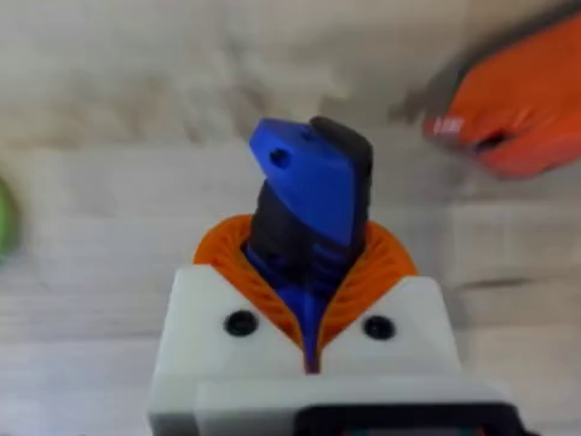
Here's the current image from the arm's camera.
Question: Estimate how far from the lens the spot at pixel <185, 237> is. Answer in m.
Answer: 0.316

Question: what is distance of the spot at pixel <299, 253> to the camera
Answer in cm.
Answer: 16.5

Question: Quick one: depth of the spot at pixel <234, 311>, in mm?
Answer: 140

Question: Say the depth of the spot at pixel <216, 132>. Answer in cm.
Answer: 29.8

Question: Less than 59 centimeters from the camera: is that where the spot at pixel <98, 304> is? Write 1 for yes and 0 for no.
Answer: 1

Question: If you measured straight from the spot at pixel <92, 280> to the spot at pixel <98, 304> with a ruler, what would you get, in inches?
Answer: 0.7

